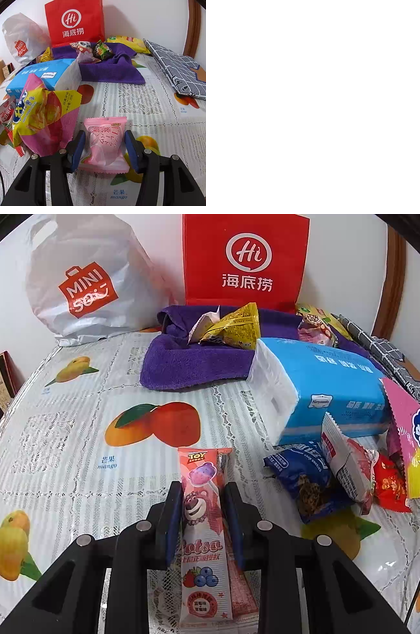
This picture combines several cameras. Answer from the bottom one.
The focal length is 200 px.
Input: Answer this for the image: the mango-print tabletop near (78,439) closer to the camera than the pink lollipop packet near (204,534)?
Output: no
Input: Depth ordering question: the blue tissue pack near (329,388) in front of the spot at (234,442) relative to the camera?
Output: yes
Input: The spot at (58,430) vs the spot at (89,386): is the first one nearer the camera?
Output: yes
Input: Determine the distance from the blue tissue pack near (329,388) to the pink lollipop packet near (204,534). A rough figure will do.
Output: 122 mm
